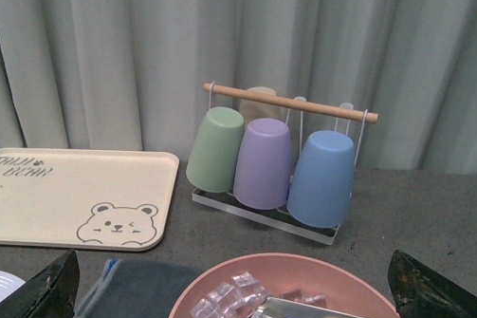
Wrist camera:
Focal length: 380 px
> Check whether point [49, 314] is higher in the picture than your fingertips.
No.
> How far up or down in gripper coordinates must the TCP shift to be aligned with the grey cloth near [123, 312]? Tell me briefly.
The gripper should go 27.0 centimeters down.
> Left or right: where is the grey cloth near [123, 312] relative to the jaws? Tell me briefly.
The grey cloth near [123, 312] lies to the gripper's left.
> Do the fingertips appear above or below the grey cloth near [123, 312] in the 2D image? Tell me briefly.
The fingertips appear above the grey cloth near [123, 312] in the 2D image.
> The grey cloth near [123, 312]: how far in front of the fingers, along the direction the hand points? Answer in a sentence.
The fingertips would come level with the grey cloth near [123, 312] after a forward move of 20.7 centimeters.
